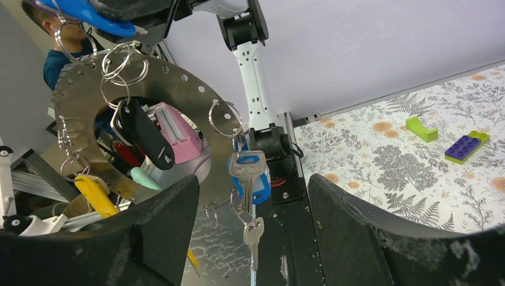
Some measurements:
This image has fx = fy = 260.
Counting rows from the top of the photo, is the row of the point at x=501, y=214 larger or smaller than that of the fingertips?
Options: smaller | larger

larger

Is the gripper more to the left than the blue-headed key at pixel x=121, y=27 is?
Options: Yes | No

No

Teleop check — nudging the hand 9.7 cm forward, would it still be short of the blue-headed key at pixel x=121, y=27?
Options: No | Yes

No

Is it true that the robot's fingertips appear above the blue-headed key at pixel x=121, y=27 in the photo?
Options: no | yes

no

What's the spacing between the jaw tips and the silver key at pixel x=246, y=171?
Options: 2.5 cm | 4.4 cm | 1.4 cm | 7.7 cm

2.5 cm

